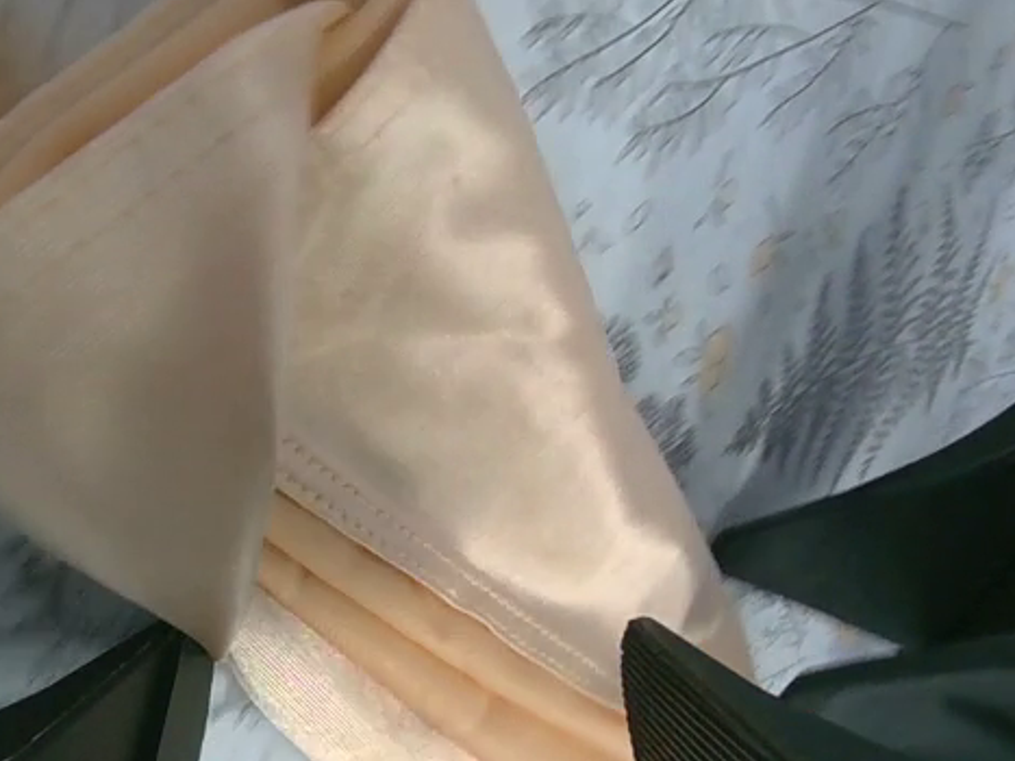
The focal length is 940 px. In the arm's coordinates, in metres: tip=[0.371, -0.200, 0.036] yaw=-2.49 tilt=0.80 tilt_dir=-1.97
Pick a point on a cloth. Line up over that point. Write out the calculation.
Cloth: at (955, 153)
Going straight down, the gripper lands at: (330, 575)
Gap right in the image ≈ 0.227 m
Gap up in the image ≈ 0.049 m
Image right, in the arm's axes = (cos(yaw), sin(yaw)) = (cos(-2.49), sin(-2.49)) = (-0.795, -0.606)
Image up, in the arm's axes = (-sin(yaw), cos(yaw)) = (0.606, -0.795)
Move = gap right · image right + gap up · image up = 0.227 · (-0.795, -0.606) + 0.049 · (0.606, -0.795) = (-0.151, -0.177) m
Target = tip + move = (0.371, -0.200) + (-0.151, -0.177) = (0.220, -0.377) m
Length of the move = √((-0.151)² + (-0.177)²) = 0.233 m
Lined up to begin with (within 0.02 m)? 0.233 ≥ 0.02, so no
